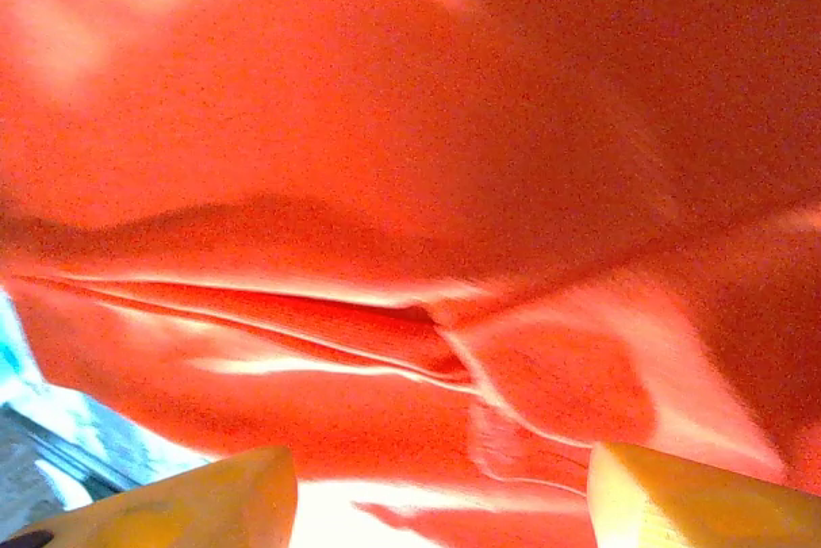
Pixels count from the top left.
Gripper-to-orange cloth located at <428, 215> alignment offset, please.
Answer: Left: 0.003 meters / up: 0.029 meters.
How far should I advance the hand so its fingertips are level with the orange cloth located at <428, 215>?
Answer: 0.051 meters.
